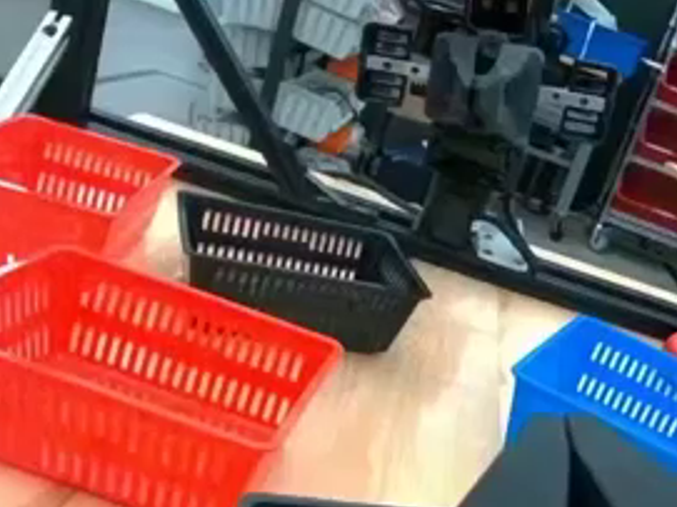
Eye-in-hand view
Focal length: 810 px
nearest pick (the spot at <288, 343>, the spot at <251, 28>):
spot at <288, 343>
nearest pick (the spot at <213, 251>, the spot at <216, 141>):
spot at <213, 251>
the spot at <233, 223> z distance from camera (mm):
586
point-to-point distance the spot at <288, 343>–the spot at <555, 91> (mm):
285
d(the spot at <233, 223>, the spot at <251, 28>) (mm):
2586
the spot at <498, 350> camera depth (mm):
605
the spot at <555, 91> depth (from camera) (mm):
565
